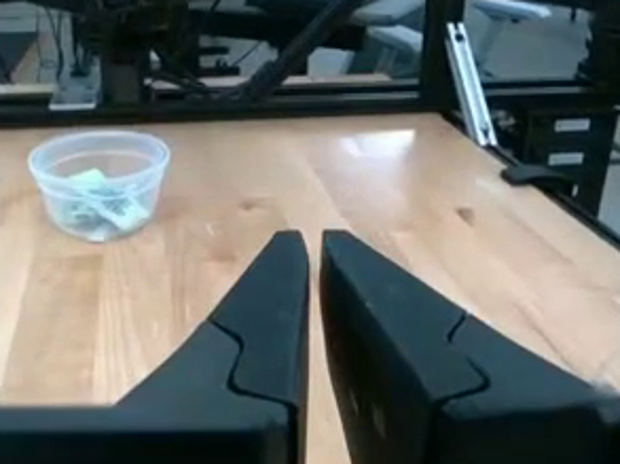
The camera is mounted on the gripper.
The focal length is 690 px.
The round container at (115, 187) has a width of 88 mm.
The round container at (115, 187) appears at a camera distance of 499 mm.
